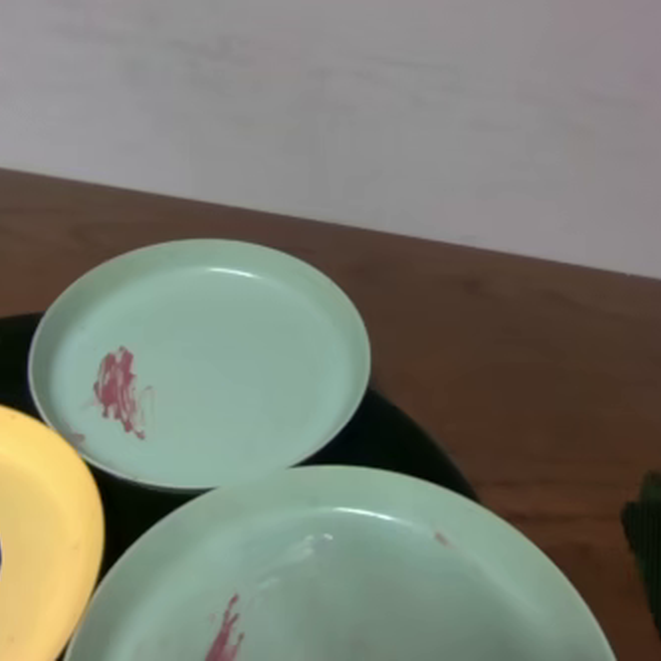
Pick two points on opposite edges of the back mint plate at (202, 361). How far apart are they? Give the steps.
Physical size ≈ 18.4 cm
Edges: (28, 364), (371, 364)
Apparent size = 371 − 28 = 343 px
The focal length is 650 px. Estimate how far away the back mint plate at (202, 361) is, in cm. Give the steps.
Distance = focal length × physical size ÷ apparent size = 650 × 18.4 ÷ 343 = 34.9 cm
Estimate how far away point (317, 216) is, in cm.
61.0
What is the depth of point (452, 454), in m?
0.358
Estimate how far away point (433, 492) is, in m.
0.288
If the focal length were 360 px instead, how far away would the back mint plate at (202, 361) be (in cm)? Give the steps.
Distance = focal length × physical size ÷ apparent size = 360 × 18.4 ÷ 343 = 19.3 cm
